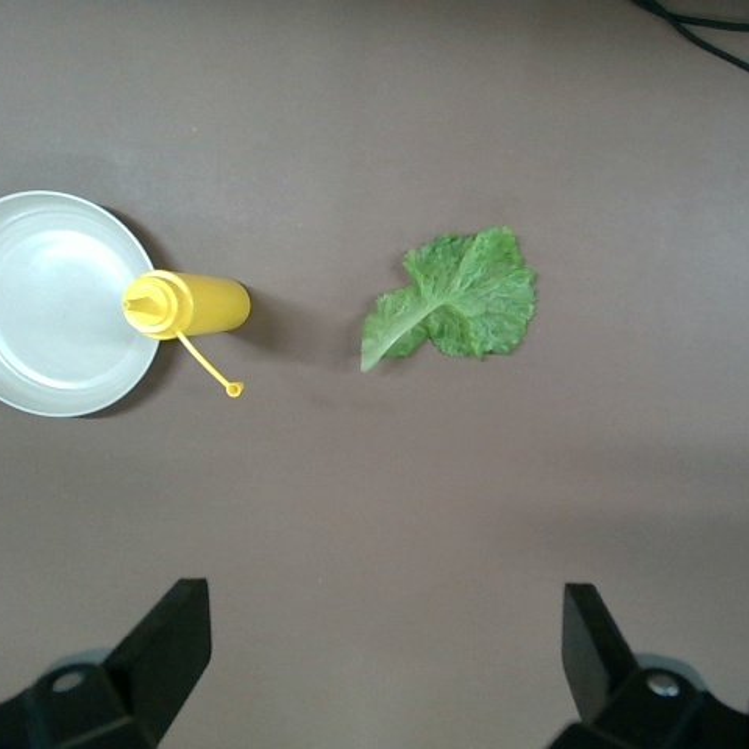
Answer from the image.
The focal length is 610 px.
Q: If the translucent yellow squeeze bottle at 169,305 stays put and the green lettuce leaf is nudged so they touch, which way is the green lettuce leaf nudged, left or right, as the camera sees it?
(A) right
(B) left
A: B
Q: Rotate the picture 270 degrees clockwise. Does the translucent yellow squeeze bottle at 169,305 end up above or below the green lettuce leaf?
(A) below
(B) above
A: A
